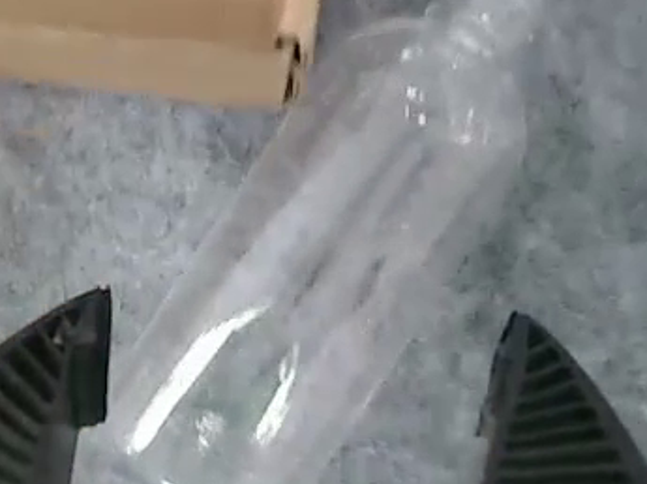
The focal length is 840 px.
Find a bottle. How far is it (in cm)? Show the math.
Position in the image: (269, 347)
Edges: (251, 172), (441, 300)
Size in the image = √((441 - 251)² + (300 - 172)²) = 229 px
Actual size ≈ 4.8 cm
Distance from the camera = focal length × actual size / size in the image = 840 × 4.8 / 229 = 17.6 cm
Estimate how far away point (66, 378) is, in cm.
11.4
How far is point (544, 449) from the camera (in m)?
0.100
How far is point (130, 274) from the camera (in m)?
0.184
